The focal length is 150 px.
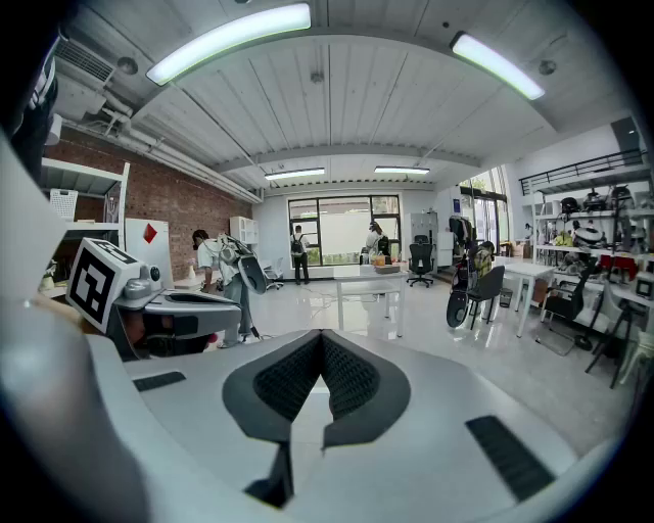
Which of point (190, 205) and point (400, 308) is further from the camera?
point (190, 205)

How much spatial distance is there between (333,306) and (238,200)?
3.648 metres

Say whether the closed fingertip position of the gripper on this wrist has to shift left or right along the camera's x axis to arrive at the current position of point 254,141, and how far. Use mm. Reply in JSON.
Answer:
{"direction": "left", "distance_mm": 1133}

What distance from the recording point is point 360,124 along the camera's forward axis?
1867mm

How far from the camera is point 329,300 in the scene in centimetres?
302.2

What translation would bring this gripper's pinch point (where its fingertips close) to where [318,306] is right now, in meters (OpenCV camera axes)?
(-0.088, 0.877, 2.649)

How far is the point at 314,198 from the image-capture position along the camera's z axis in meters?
4.732

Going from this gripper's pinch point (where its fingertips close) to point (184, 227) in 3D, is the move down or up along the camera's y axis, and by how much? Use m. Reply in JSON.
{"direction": "up", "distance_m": 0.547}

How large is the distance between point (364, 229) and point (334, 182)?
5.613 feet

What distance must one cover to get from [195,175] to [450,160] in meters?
4.876

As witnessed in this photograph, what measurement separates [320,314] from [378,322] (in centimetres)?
93.6

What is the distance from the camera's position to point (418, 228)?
3.990 m

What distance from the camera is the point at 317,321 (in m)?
2.221

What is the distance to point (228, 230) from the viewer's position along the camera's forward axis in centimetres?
336.8

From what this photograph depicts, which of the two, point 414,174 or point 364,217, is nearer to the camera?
point 414,174

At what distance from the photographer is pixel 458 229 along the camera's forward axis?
3.939 m

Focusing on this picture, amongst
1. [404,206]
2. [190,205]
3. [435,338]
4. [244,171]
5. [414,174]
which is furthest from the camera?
[404,206]

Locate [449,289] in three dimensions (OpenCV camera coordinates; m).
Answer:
(2.806, 0.743, 2.859)

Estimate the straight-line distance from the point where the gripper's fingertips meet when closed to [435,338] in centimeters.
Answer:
208.3

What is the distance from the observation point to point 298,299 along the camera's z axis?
3.199 metres

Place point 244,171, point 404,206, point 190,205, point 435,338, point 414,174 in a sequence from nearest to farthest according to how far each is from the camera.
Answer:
point 435,338 → point 190,205 → point 244,171 → point 414,174 → point 404,206

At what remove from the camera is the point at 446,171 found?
10.428 ft

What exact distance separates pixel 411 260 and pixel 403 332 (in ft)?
7.828

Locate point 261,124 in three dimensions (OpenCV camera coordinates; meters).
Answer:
(-0.895, -1.903, 1.727)

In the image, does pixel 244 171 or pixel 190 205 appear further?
pixel 244 171

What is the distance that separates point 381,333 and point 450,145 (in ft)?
11.676

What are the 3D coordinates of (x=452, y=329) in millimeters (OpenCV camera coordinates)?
(1647, 937, 1532)
